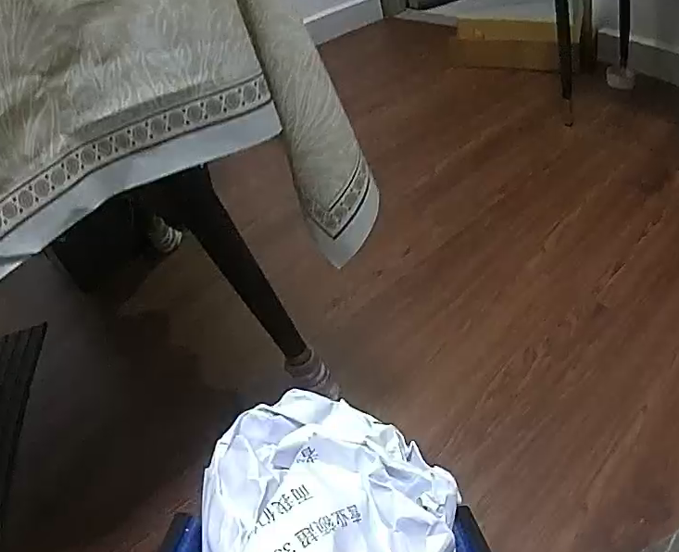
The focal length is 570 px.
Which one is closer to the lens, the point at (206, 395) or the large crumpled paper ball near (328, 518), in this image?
the large crumpled paper ball near (328, 518)
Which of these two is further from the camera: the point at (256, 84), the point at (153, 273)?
the point at (153, 273)
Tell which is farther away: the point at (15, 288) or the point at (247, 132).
the point at (15, 288)
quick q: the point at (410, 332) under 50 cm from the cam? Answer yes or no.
no
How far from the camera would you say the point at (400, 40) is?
182.8 cm
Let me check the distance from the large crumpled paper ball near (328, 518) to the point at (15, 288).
129.8 cm
